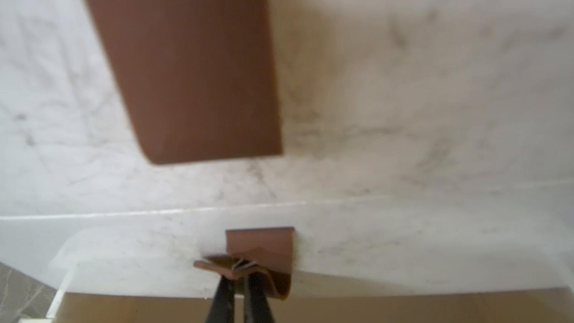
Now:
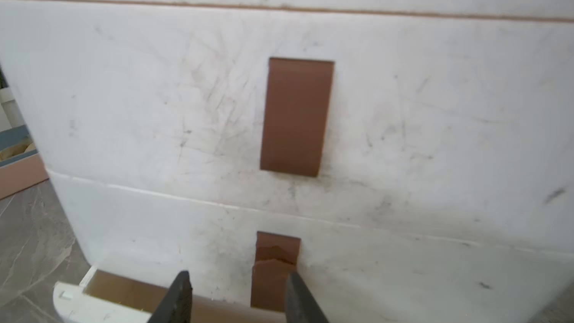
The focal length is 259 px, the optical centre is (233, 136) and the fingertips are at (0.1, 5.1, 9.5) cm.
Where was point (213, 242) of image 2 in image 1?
[173, 250]
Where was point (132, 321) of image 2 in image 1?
out of view
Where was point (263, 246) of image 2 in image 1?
[237, 251]
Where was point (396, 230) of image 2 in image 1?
[457, 188]
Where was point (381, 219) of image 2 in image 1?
[427, 180]
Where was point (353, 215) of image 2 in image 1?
[376, 184]
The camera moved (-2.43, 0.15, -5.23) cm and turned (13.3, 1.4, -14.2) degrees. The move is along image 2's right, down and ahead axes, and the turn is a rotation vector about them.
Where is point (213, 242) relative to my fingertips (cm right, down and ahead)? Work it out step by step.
In image 1: (173, 250)
Lens distortion: small
Corrected for the turn = (173, 250) rotated by (-13.3, -1.4, 14.2) degrees = (119, 309)
Shift in x = 119 - 213 = -94 px
Pixels from centre = 119 - 233 = -114 px
Depth = (focal length * move right - pixels from centre * move ahead) / shift = (259 * (-2.43) - (-114) * (-5.23)) / (-94) = (-629.37 - 596.22) / (-94) = -1225.59 / (-94) = 13.0 cm
Right of the camera ≈ -1.0 cm
Down from the camera ≈ 5.0 cm
Offset = (right, down, depth) - fingertips = (-1.0, 5.0, 13.0) - (0.1, 5.1, 9.5) = (-1.1, -0.1, 3.5) cm
Between the fingers? no
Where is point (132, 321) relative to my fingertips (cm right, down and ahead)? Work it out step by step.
In image 1: out of view, so can't triangulate
Estimated depth ≈ 14.3 cm
Right of the camera ≈ -5.6 cm
Down from the camera ≈ 9.6 cm
Offset = (right, down, depth) - fingertips = (-5.6, 9.6, 14.3) - (0.1, 5.1, 9.5) = (-5.7, 4.5, 4.8) cm
Between the fingers? no
